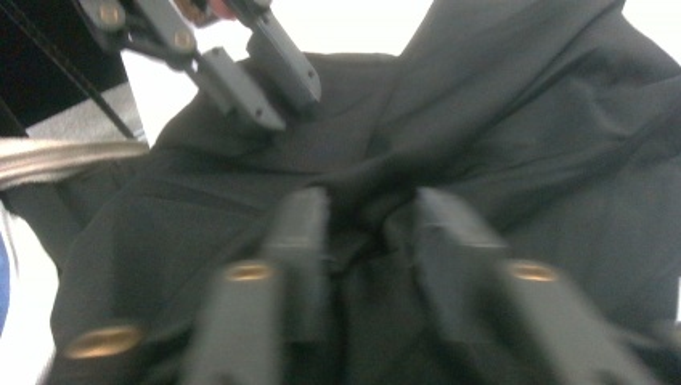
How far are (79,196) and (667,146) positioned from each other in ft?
1.162

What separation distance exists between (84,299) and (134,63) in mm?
198

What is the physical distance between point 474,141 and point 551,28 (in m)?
0.071

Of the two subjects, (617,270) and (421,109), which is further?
(421,109)

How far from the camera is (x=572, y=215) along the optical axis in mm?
127

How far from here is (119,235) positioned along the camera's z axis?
0.504ft

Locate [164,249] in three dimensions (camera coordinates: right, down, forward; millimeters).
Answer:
(-75, 24, 149)

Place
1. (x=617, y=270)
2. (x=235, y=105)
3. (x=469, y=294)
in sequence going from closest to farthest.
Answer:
(x=469, y=294) → (x=617, y=270) → (x=235, y=105)

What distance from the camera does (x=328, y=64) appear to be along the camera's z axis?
0.595 ft

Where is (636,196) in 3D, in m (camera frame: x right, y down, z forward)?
(0.111, 0.001, 0.130)

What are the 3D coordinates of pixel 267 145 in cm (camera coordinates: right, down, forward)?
(-3.6, -2.3, 17.1)

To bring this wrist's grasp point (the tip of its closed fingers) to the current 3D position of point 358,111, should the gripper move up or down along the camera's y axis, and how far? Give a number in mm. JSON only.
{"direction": "up", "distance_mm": 46}

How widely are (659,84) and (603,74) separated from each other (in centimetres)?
2.1

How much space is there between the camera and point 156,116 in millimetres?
228

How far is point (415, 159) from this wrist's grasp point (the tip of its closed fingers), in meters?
0.035

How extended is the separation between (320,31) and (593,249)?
0.216 m

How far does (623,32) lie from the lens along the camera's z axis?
0.532ft

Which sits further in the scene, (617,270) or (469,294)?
(617,270)

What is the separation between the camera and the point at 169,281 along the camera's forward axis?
0.457 feet

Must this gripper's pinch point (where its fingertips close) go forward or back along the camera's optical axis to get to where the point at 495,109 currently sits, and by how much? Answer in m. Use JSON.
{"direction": "forward", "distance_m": 0.029}

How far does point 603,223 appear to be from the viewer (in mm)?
123

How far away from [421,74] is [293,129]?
6.7cm

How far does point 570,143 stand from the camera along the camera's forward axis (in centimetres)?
13.6

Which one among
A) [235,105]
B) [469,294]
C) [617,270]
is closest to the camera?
[469,294]

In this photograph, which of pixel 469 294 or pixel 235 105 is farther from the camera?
pixel 235 105

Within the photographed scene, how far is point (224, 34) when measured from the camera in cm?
27.0

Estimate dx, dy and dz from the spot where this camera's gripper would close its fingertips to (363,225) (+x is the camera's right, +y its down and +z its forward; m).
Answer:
(0.000, 0.005, 0.016)
